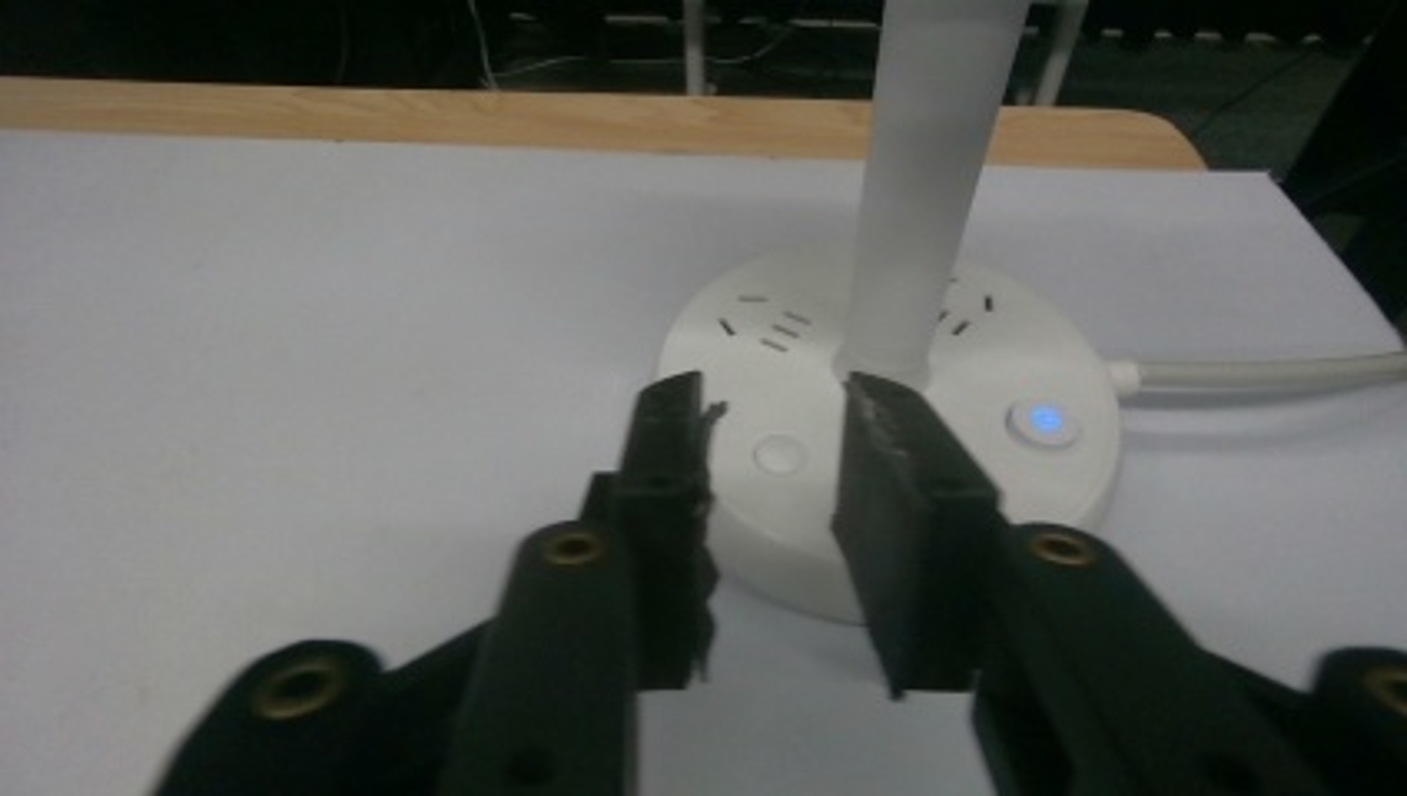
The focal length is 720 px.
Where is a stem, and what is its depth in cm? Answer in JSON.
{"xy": [920, 184], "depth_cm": 13.7}
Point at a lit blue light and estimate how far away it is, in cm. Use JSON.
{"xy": [1043, 419], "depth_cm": 17.2}
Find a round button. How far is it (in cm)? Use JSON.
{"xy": [774, 452], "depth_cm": 17.0}
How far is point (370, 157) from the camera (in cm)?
32.4
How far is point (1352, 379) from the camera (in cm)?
21.4
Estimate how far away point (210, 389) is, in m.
0.228
